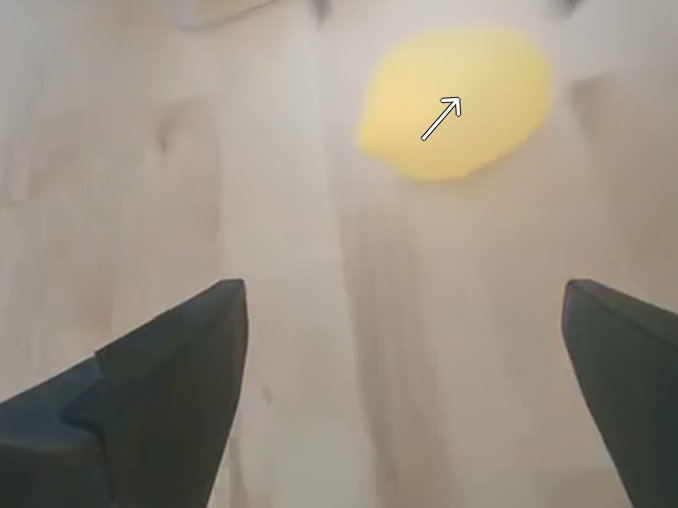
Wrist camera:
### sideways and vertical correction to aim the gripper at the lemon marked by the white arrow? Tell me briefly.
Just 22 millimetres to the right and 24 millimetres up.

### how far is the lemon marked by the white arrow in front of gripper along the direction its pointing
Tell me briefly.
The lemon marked by the white arrow: 96 millimetres.

